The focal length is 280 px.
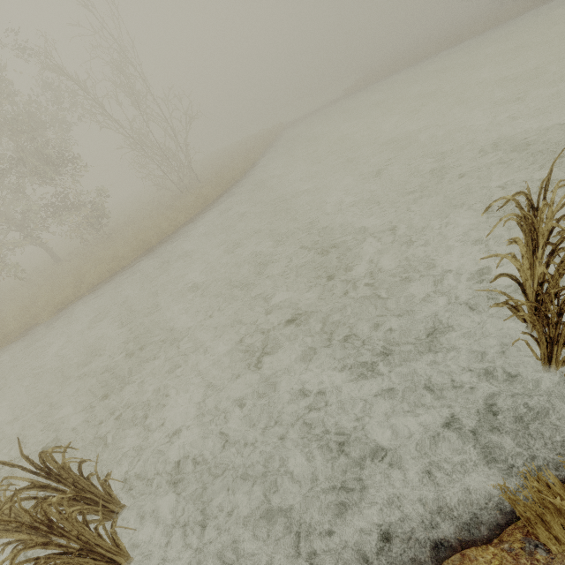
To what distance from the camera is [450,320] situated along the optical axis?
3.92 m

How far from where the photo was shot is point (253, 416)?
4.05 meters

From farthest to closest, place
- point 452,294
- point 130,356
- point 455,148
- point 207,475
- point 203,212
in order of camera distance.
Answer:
point 203,212
point 455,148
point 130,356
point 452,294
point 207,475

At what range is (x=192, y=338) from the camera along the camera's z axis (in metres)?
6.29

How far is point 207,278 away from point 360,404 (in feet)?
20.2

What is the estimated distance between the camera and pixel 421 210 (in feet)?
21.3

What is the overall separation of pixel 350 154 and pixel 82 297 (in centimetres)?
1333

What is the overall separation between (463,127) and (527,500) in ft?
36.1

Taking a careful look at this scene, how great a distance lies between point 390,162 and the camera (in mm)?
9797

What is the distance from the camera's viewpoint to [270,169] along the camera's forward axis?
17391 mm

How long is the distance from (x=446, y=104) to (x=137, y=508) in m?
17.0

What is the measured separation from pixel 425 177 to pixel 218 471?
8.22 m

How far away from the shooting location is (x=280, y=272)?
695 cm

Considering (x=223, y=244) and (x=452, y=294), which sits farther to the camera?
(x=223, y=244)

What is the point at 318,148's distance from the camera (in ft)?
54.3

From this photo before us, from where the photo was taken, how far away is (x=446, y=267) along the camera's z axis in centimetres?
475

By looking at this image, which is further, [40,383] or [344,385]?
[40,383]

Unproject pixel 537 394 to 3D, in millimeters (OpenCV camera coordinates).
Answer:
(2567, 1126, 2848)

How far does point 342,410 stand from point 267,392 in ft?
4.00

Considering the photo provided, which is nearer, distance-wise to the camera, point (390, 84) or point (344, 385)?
point (344, 385)

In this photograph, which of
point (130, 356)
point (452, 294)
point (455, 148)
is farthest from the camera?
point (455, 148)

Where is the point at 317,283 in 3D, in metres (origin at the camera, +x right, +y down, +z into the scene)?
(0.73, 0.03, 5.93)

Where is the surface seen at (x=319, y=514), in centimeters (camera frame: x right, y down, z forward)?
(37, 232, 283)
